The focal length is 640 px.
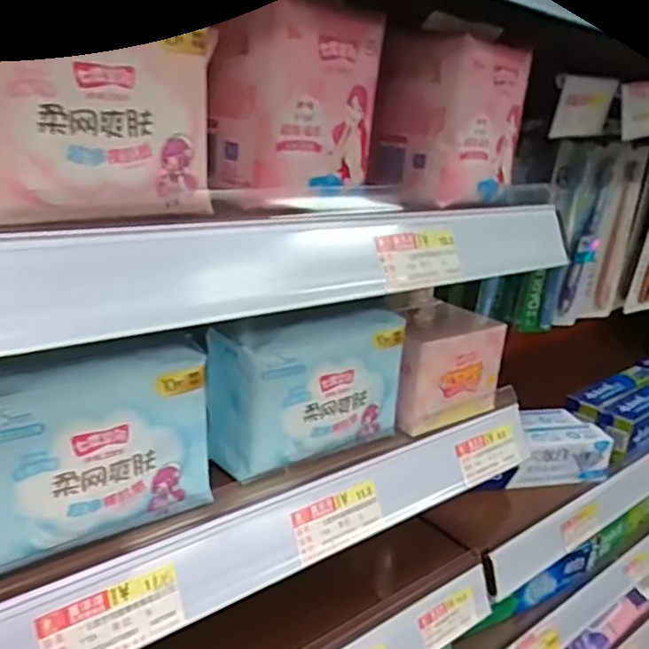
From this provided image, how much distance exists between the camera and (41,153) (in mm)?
241

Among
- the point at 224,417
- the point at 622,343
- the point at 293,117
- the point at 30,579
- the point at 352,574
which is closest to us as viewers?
the point at 30,579

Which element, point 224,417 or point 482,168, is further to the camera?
point 482,168

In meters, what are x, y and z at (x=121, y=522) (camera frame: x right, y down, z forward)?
(-0.094, 0.092, 0.300)

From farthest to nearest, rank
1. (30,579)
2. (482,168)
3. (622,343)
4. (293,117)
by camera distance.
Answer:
(622,343)
(482,168)
(293,117)
(30,579)

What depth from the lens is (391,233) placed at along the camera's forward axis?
340 millimetres

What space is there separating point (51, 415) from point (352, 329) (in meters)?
0.172

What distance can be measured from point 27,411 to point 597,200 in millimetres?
667

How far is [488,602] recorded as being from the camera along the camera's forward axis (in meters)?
0.548

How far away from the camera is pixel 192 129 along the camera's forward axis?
0.275 meters

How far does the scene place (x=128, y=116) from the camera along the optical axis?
0.839ft

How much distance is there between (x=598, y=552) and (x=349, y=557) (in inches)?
12.10

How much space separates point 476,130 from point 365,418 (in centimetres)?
18.9

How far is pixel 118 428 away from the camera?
28.5cm

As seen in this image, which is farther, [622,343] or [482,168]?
[622,343]

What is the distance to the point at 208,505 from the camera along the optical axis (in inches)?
13.36

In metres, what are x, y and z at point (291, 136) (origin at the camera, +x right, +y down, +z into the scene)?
(-0.017, -0.095, 0.325)

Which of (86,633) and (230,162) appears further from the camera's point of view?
(230,162)

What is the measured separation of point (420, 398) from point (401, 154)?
15.9 centimetres

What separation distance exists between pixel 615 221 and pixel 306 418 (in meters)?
0.603

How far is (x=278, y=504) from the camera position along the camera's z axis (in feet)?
1.163

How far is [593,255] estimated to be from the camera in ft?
2.625

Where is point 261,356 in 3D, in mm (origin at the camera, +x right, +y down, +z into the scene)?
(-33, 17, 338)
